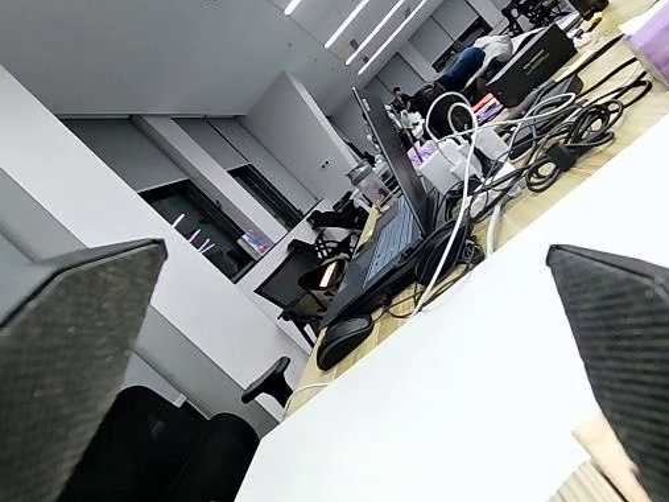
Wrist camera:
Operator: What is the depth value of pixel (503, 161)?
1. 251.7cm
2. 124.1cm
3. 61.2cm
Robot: 3
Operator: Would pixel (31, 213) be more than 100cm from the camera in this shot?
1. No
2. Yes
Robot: 2
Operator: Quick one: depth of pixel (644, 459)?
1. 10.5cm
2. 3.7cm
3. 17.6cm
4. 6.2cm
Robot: 4
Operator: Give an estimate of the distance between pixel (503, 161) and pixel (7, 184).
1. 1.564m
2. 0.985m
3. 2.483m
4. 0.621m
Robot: 1
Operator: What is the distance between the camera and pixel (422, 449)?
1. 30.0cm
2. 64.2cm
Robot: 1
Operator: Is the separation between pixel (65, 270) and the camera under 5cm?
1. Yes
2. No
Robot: 2
